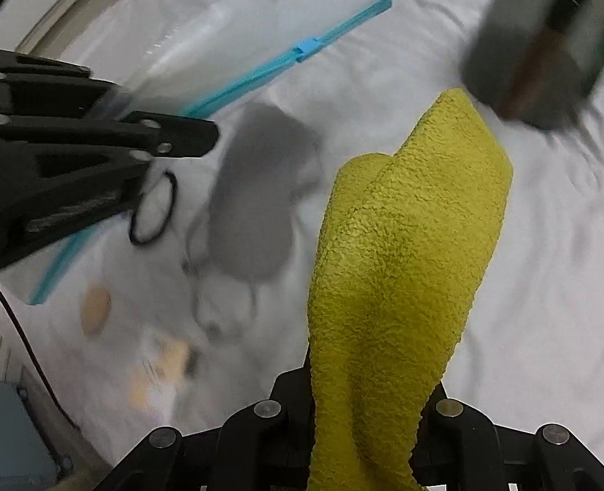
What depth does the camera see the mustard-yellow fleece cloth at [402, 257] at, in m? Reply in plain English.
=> The mustard-yellow fleece cloth at [402, 257] appears at a camera distance of 0.078 m.
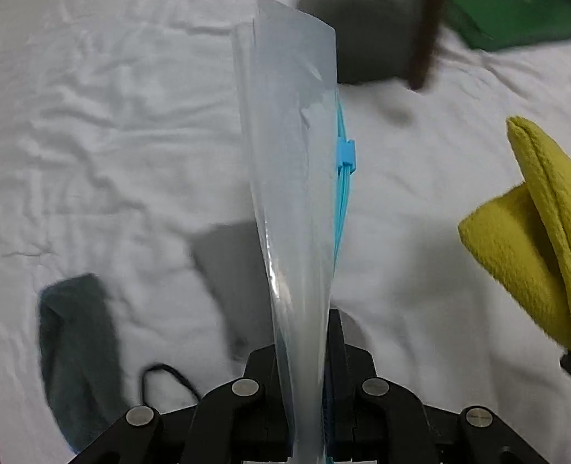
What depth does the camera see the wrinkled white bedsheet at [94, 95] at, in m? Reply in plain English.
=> The wrinkled white bedsheet at [94, 95] appears at a camera distance of 0.317 m.
